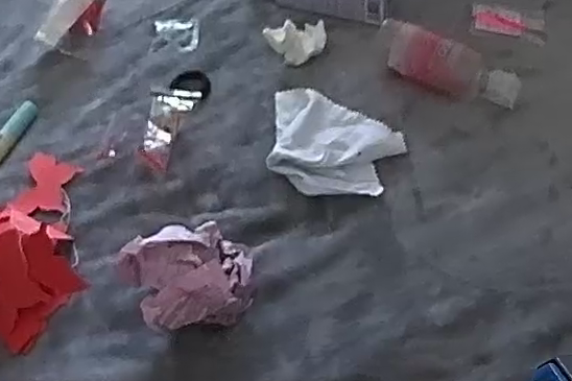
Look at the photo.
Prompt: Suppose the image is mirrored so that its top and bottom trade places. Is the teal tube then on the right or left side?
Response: left

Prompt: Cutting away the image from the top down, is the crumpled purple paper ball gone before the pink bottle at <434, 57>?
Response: no

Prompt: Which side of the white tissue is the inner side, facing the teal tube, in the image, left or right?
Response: left

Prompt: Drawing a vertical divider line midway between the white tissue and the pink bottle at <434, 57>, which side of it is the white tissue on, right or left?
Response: left

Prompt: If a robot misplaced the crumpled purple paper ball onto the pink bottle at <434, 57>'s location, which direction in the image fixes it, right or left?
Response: left

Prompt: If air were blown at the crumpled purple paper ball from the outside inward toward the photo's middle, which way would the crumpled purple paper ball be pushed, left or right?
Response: right

